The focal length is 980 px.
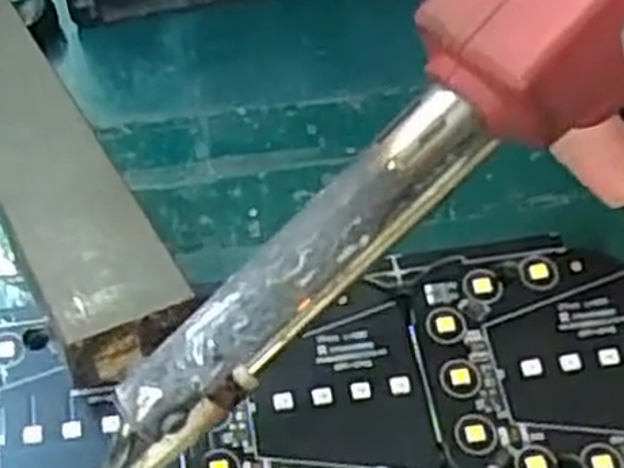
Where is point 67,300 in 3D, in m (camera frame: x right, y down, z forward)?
(-0.051, 0.014, 0.202)

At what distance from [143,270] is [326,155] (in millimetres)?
117

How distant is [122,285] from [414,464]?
0.072 metres

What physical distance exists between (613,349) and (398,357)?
0.047 m

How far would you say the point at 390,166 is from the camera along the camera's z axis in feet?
0.577

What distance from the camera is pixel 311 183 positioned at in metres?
0.310

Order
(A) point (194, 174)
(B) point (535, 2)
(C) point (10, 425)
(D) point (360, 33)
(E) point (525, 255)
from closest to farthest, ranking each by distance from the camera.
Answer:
(B) point (535, 2) → (C) point (10, 425) → (E) point (525, 255) → (A) point (194, 174) → (D) point (360, 33)

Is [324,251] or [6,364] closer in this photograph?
[324,251]

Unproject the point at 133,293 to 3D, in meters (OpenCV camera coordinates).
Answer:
(-0.037, 0.013, 0.203)

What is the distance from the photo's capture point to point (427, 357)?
222mm

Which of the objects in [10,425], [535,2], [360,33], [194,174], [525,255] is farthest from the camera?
[360,33]

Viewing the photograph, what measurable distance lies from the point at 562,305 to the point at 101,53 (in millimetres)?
181

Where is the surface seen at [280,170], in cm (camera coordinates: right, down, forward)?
(-1.0, -2.0, 31.2)

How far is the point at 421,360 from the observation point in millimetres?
221

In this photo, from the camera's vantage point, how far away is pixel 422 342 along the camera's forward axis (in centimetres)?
22.3

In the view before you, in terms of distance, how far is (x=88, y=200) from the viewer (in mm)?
227

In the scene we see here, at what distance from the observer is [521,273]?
0.233 m

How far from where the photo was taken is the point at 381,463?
0.209 m

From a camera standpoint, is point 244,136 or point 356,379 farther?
point 244,136

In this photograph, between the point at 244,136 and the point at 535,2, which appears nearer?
the point at 535,2

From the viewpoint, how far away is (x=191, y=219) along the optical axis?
0.986ft

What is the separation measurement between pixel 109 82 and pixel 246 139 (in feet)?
0.170

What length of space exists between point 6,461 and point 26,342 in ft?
0.092
